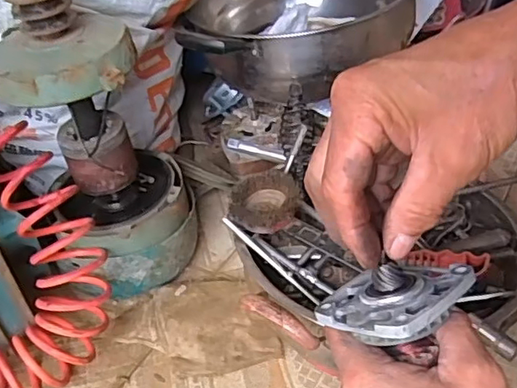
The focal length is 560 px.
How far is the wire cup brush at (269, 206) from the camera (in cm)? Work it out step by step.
Opposite edges: (229, 201), (301, 201)
Actual span across the view ≈ 8.0 cm
Span in the image = 301 - 229 = 72 px
Depth = focal length * actual span / span in the image = 560 * 8.0 / 72 = 62.2 cm
